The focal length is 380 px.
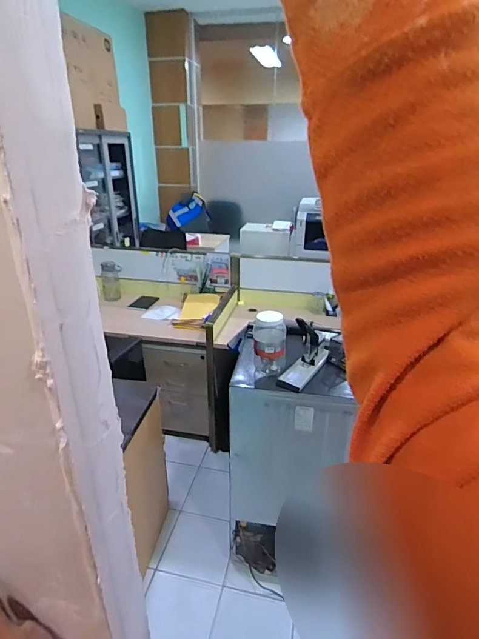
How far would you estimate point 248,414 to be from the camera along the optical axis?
1365 millimetres

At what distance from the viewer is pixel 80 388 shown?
0.249m

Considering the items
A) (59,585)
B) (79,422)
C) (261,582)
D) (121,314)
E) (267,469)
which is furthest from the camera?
(121,314)

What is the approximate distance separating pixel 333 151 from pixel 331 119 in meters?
0.014

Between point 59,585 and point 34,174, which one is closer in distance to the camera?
point 34,174

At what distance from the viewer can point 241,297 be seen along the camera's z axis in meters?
2.461

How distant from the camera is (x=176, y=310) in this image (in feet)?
7.294

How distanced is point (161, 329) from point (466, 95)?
6.789 ft

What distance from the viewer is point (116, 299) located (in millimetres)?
2538

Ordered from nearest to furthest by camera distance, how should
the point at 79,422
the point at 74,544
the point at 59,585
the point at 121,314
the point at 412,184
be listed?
the point at 412,184, the point at 79,422, the point at 74,544, the point at 59,585, the point at 121,314

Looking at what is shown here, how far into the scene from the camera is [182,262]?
2.453 meters

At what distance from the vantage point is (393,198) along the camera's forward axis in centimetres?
18.1

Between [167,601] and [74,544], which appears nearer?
[74,544]

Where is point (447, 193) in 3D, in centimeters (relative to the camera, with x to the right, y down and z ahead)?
(9.2, -5.6, 17.0)

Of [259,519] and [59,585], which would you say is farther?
[259,519]

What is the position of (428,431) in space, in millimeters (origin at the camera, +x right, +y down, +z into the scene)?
(86, 51, 175)

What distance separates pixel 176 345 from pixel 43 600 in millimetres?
1787

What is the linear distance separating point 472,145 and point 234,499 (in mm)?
1548

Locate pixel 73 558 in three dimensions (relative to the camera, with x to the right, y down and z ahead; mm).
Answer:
(-126, 182, 292)

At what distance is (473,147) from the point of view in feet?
0.539

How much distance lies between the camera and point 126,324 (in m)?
2.242

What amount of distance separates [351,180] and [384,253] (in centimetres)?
4.0

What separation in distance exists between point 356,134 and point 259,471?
4.429 ft
